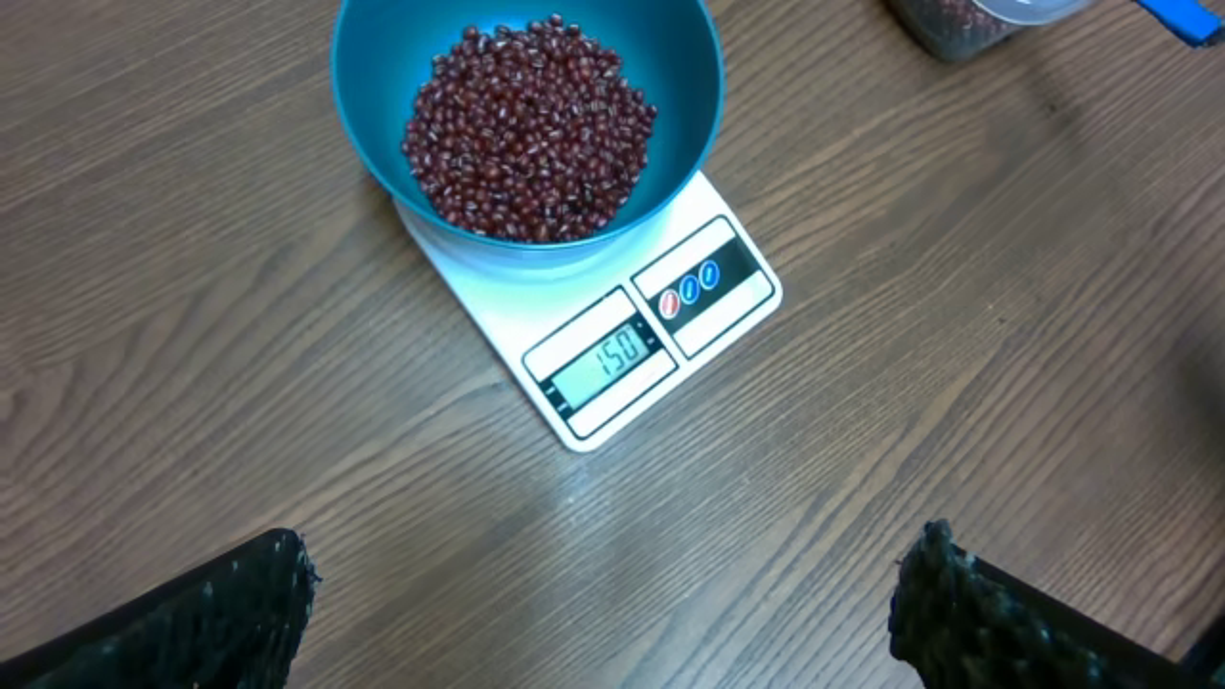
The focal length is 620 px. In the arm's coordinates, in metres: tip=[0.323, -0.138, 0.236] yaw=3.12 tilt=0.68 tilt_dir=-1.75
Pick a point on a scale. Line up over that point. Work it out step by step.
Scale: at (605, 324)
Where the gripper would land: (553, 506)
Error right in the picture ≈ 0.024 m
Error up in the picture ≈ 0.096 m
Picture right, in the arm's axes = (cos(yaw), sin(yaw)) = (cos(3.12), sin(3.12)) = (-1.000, 0.022)
Picture up, in the arm's axes = (-sin(yaw), cos(yaw)) = (-0.022, -1.000)
Move = error right × picture right + error up × picture up = 0.024 × (-1.000, 0.022) + 0.096 × (-0.022, -1.000) = (-0.026, -0.095) m
Goal = tip + move = (0.323, -0.138) + (-0.026, -0.095) = (0.297, -0.233) m
Distance to move = √((-0.026)² + (-0.095)²) = 0.098 m
Already lined up (within 0.02 m)? 0.098 ≥ 0.02, so no
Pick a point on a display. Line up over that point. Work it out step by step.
Display: at (605, 362)
Where the gripper would land: (553, 506)
Error right in the picture ≈ 0.024 m
Error up in the picture ≈ 0.076 m
Picture right, in the arm's axes = (cos(yaw), sin(yaw)) = (cos(3.12), sin(3.12)) = (-1.000, 0.022)
Picture up, in the arm's axes = (-sin(yaw), cos(yaw)) = (-0.022, -1.000)
Move = error right × picture right + error up × picture up = 0.024 × (-1.000, 0.022) + 0.076 × (-0.022, -1.000) = (-0.026, -0.075) m
Goal = tip + move = (0.323, -0.138) + (-0.026, -0.075) = (0.297, -0.213) m
Distance to move = √((-0.026)² + (-0.075)²) = 0.079 m
Already lined up (within 0.02 m)? 0.079 ≥ 0.02, so no
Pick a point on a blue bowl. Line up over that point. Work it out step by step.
Blue bowl: at (393, 31)
Where the gripper would land: (553, 506)
Error right in the picture ≈ -0.085 m
Error up in the picture ≈ 0.215 m
Picture right, in the arm's axes = (cos(yaw), sin(yaw)) = (cos(3.12), sin(3.12)) = (-1.000, 0.022)
Picture up, in the arm's axes = (-sin(yaw), cos(yaw)) = (-0.022, -1.000)
Move = error right × picture right + error up × picture up = -0.085 × (-1.000, 0.022) + 0.215 × (-0.022, -1.000) = (0.080, -0.217) m
Goal = tip + move = (0.323, -0.138) + (0.080, -0.217) = (0.403, -0.355) m
Distance to move = √(0.080² + (-0.217)²) = 0.231 m
Already lined up (within 0.02 m)? 0.231 ≥ 0.02, so no
